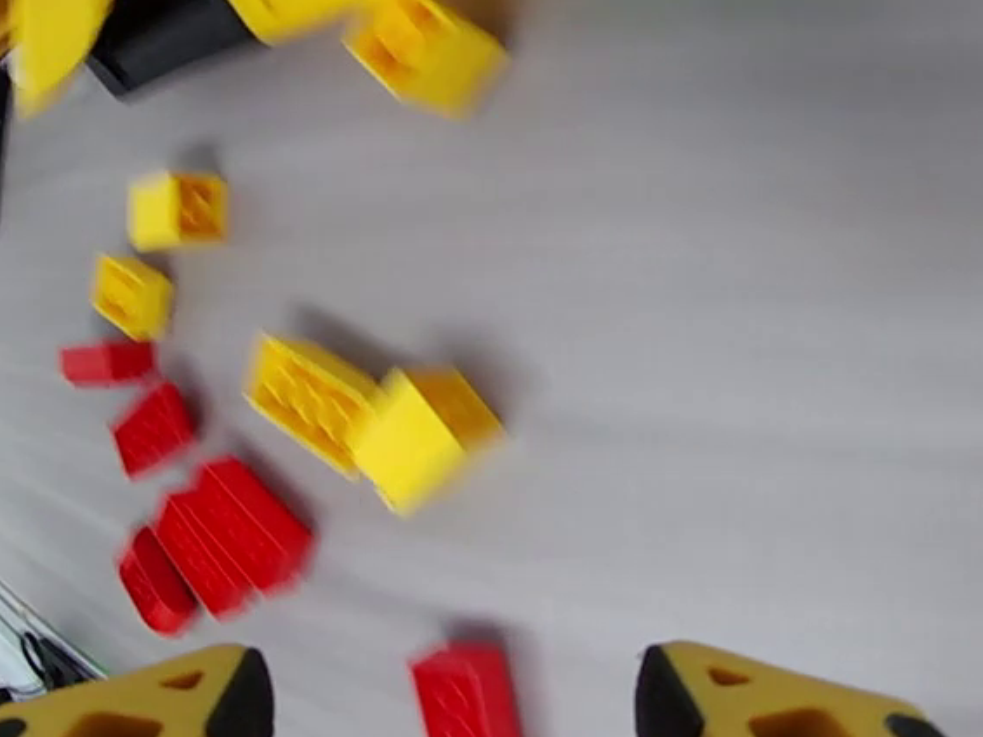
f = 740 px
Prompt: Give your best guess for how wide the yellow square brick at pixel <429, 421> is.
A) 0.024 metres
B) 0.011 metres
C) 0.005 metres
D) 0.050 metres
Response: D) 0.050 metres

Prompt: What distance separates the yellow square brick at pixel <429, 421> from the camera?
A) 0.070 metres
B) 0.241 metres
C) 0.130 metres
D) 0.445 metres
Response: B) 0.241 metres

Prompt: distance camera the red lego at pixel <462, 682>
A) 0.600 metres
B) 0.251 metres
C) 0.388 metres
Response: B) 0.251 metres

